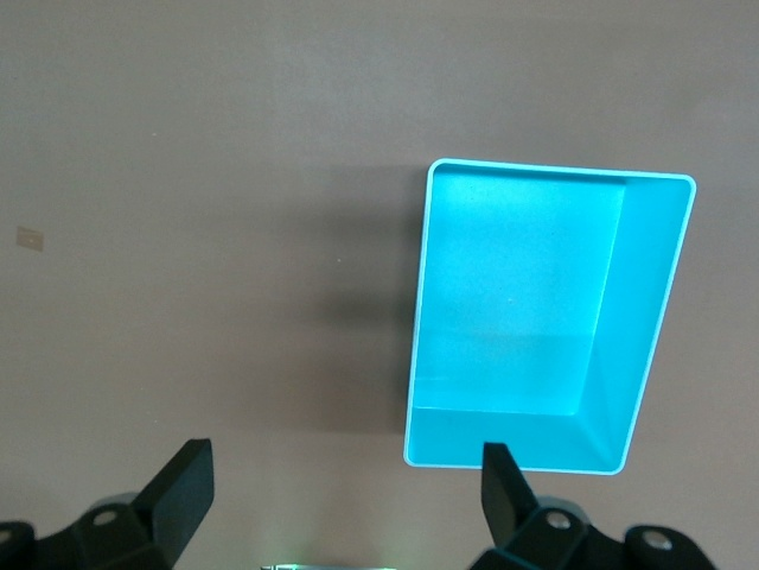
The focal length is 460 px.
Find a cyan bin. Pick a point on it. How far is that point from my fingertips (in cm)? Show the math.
Where the fingertips would meet: pixel (352, 454), depth ≈ 16.4 cm
Cyan bin: pixel (648, 297), depth ≈ 45.8 cm
Ahead = object depth − fingertip depth = 45.8 − 16.4 = 29.4 cm
Right of the fingertips ≈ 27.8 cm
Down from the fingertips ≈ -4.9 cm
Total distance = √(ahead² + right² + down²) = √(29.4² + 27.8² + (-4.9)²) = 40.8 cm
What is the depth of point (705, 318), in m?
0.550
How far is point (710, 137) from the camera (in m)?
0.488
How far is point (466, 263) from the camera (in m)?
0.528
